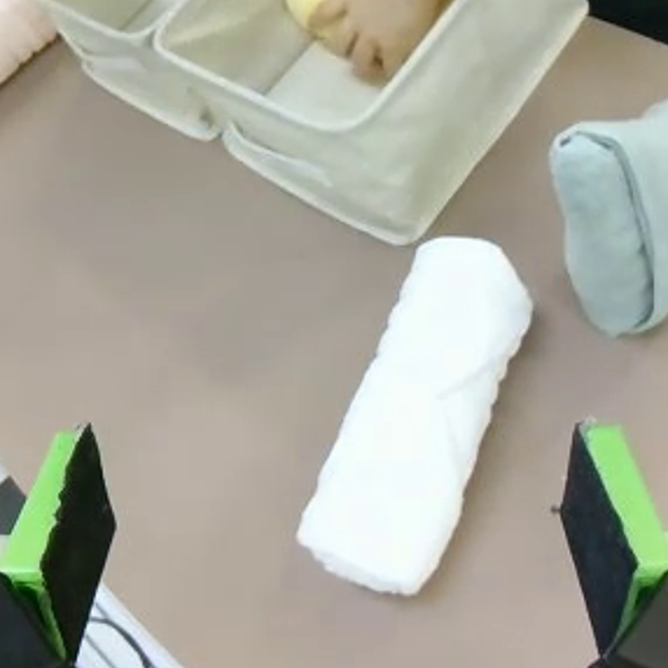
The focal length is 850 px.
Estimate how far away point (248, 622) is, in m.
0.525
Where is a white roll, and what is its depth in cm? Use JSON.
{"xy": [381, 515], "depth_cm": 46.3}
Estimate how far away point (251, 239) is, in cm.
68.5
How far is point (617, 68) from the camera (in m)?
0.646
